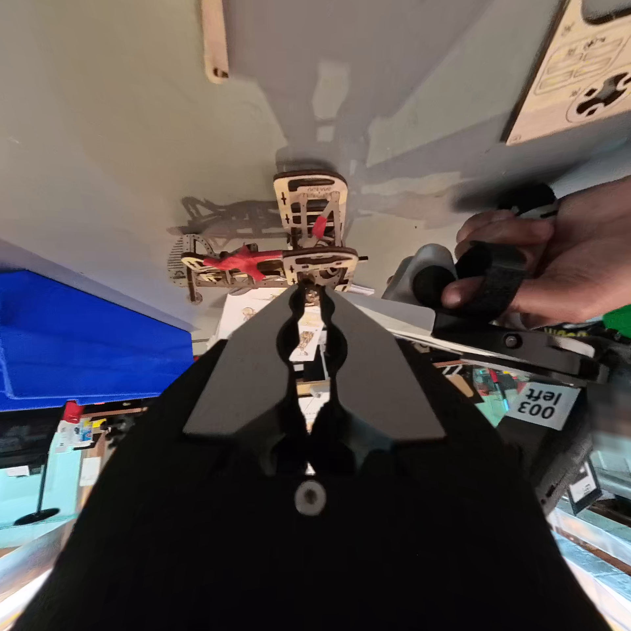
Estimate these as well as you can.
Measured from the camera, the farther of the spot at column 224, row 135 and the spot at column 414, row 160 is the spot at column 414, row 160.
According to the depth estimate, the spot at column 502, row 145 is 6 inches from the camera.
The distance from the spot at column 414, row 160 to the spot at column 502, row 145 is 2 inches.
